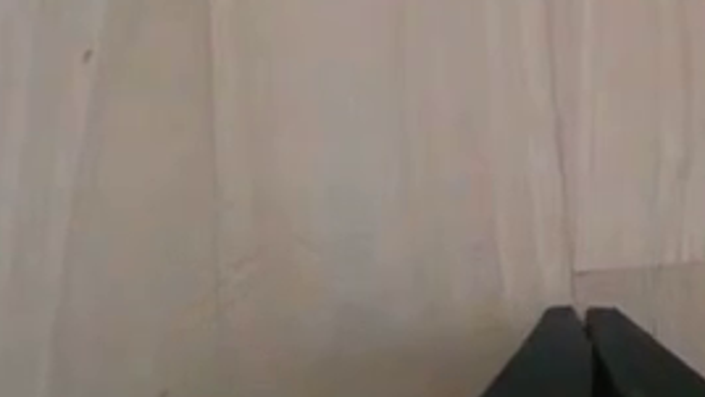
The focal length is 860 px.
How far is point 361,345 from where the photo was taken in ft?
0.373

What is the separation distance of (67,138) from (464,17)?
5.7 centimetres

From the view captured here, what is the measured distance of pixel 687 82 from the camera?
114mm

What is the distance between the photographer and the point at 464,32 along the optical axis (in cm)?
12.0

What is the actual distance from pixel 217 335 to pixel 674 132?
2.65 inches

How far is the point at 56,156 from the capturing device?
0.410 feet

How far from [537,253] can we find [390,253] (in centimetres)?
2.0

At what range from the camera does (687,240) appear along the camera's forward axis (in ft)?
0.361

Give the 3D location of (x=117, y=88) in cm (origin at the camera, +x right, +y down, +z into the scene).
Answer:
(-3.2, -1.5, 12.6)

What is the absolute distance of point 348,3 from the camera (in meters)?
0.124

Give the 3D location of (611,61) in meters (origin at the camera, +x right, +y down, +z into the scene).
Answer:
(0.036, -0.019, 0.116)

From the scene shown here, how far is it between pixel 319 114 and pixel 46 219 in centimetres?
3.9

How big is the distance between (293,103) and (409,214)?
0.073 ft

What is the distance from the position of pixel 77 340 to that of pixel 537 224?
0.063 metres

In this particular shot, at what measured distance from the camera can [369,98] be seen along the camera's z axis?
0.120 m

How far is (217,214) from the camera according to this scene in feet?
0.394

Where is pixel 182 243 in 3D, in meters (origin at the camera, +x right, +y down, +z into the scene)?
(-0.022, 0.006, 0.120)

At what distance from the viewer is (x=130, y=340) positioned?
118 mm
